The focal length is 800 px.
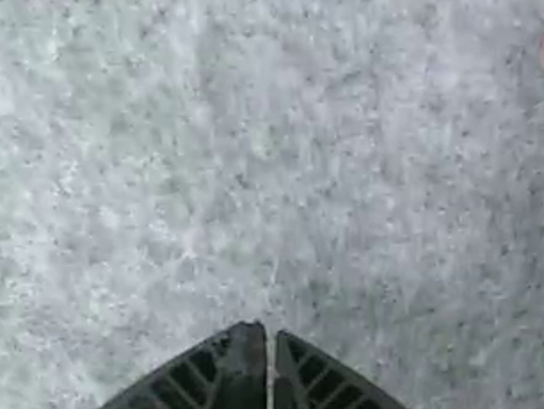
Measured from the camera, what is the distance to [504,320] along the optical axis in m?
0.137

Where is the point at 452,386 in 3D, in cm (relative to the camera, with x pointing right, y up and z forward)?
(3.1, -3.2, 13.6)

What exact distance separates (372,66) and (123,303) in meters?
0.061

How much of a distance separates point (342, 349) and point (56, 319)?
0.050 meters

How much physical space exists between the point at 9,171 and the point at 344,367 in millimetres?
69

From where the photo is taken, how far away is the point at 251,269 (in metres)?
0.140

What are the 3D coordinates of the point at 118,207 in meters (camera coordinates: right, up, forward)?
(-0.027, 0.000, 0.143)

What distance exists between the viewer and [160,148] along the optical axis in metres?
0.144

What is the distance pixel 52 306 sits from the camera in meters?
0.141

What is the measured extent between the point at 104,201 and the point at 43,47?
0.098ft

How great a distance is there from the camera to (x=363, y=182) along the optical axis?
0.464 feet

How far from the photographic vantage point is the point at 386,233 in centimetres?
14.0

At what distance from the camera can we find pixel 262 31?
0.145m

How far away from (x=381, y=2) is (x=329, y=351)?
0.063 m

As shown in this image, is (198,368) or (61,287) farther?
(61,287)

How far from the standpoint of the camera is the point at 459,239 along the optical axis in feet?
0.457

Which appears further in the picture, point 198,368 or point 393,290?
point 393,290

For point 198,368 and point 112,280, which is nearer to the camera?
point 198,368

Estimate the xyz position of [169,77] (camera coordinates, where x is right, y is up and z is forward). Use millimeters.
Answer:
(-18, 23, 145)

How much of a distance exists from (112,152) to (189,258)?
23 millimetres

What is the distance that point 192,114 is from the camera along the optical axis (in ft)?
0.473
